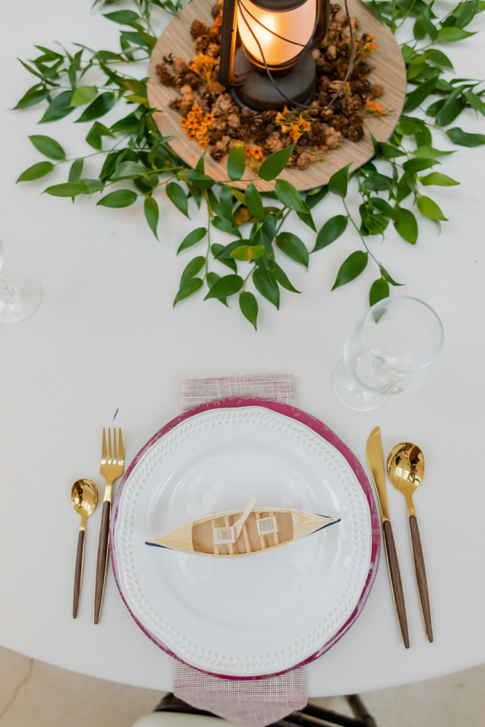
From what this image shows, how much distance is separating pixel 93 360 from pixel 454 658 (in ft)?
1.90

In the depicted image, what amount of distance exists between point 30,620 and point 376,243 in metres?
0.67

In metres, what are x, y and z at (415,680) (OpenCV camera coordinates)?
(0.20, 0.37, 0.51)

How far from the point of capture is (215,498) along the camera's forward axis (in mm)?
545

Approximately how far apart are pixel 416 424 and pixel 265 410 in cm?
20

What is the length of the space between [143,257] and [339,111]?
0.34 m

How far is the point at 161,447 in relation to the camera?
54 centimetres

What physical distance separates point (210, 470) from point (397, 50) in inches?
25.8

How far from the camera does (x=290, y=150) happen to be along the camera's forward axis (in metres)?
0.50

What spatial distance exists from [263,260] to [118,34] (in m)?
0.48

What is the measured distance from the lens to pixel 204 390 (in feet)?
1.93

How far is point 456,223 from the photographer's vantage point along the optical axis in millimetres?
650

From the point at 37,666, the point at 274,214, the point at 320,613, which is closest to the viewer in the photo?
the point at 320,613

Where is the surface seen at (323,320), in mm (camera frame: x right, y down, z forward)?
(113, -59, 619)

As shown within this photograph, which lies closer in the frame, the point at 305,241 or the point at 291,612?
the point at 291,612

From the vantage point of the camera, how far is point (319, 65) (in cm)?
62

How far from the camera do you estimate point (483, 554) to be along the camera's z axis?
21.6 inches

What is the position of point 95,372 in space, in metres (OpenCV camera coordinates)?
(-0.20, 0.01, 0.61)

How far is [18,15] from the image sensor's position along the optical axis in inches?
29.0

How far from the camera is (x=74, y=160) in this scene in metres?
0.67

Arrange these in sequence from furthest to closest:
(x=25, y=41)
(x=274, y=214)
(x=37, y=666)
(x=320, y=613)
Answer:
1. (x=37, y=666)
2. (x=25, y=41)
3. (x=274, y=214)
4. (x=320, y=613)

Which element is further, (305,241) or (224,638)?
(305,241)
